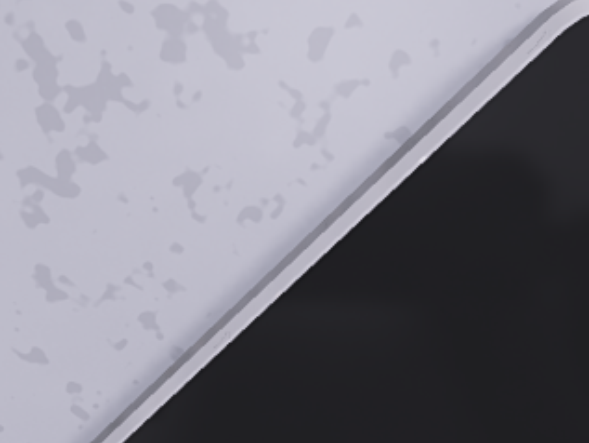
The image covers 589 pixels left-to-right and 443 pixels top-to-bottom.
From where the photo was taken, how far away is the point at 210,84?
0.323ft

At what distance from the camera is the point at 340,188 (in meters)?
0.103

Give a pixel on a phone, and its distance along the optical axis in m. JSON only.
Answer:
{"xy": [467, 362], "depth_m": 0.104}

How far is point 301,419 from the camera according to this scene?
110 millimetres

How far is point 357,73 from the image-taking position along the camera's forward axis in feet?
0.317

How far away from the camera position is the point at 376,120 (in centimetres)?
9.9

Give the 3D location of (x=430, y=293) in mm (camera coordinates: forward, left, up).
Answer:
(100, -20, -11)

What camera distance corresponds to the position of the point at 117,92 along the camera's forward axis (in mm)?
100

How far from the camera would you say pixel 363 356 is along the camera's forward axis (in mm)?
105

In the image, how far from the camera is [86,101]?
0.100 m
